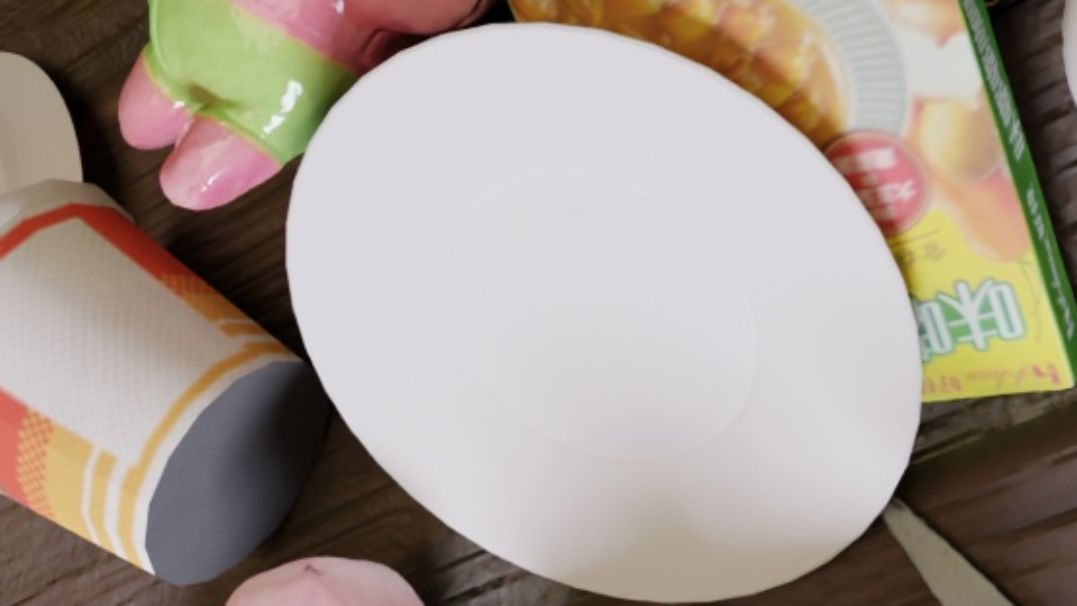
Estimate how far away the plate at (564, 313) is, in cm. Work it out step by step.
Edges: (292, 313), (913, 313)
True span ~ 19.3 cm
Apparent span = 913 - 292 = 621 px
Focal length ~ 1780 px
Distance = focal length * true span / apparent span = 1780 * 19.3 / 621 = 55.3 cm
